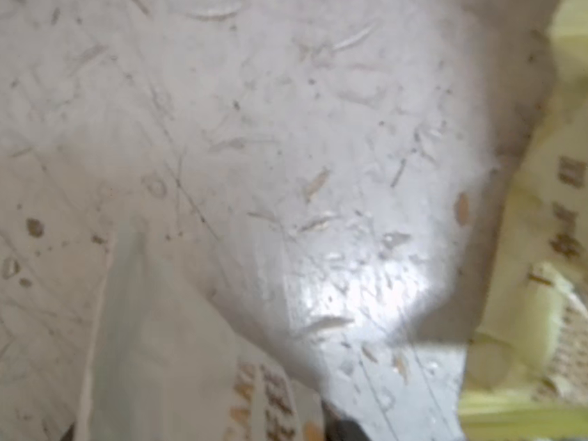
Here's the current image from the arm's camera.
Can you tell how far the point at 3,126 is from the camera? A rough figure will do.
76 mm
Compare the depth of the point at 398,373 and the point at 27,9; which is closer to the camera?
the point at 27,9
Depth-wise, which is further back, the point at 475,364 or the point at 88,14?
the point at 475,364
